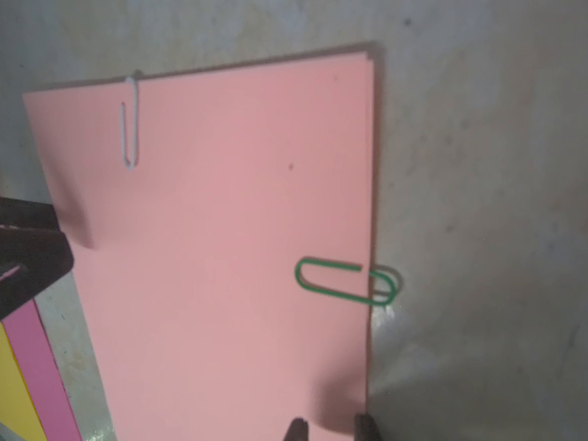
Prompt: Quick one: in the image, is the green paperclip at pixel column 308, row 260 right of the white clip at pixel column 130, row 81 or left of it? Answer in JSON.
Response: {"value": "right"}

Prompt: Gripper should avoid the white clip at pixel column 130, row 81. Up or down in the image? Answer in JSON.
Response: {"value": "down"}

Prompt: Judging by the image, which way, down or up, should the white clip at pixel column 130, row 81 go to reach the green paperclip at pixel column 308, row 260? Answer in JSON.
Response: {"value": "down"}

